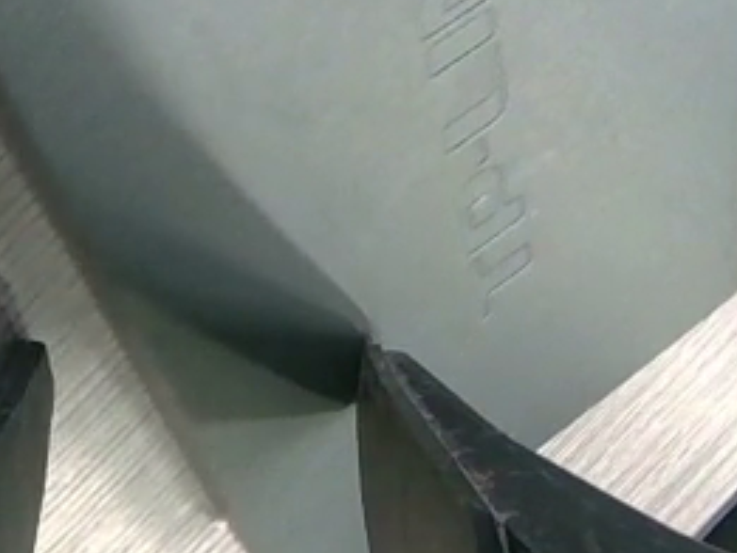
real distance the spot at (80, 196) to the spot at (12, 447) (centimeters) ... 3.0
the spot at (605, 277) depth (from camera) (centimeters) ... 17.8
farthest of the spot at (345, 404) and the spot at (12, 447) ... spot at (345, 404)
